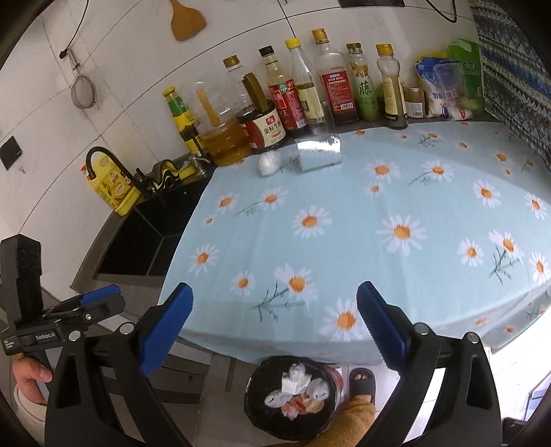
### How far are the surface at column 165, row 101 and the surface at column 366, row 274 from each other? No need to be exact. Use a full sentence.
From the surface at column 165, row 101 to the surface at column 366, row 274 it is 68 centimeters.

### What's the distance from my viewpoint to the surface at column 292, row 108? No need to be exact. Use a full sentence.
From the viewpoint of this photo, the surface at column 292, row 108 is 44 centimeters away.

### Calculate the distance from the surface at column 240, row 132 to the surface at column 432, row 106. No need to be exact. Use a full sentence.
As the crow flies, the surface at column 240, row 132 to the surface at column 432, row 106 is 50 centimeters.

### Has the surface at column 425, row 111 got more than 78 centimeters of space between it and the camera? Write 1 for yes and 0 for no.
0

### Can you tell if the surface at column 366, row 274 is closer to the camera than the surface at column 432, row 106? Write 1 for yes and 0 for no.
1

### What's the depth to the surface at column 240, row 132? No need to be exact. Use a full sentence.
The camera sees the surface at column 240, row 132 at a depth of 49 centimeters.

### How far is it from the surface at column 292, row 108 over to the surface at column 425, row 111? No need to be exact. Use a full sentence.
The direct distance between the surface at column 292, row 108 and the surface at column 425, row 111 works out to 35 centimeters.

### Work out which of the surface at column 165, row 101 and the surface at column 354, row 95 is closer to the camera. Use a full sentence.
Of the surface at column 165, row 101 and the surface at column 354, row 95, the shallower in depth is the surface at column 354, row 95.

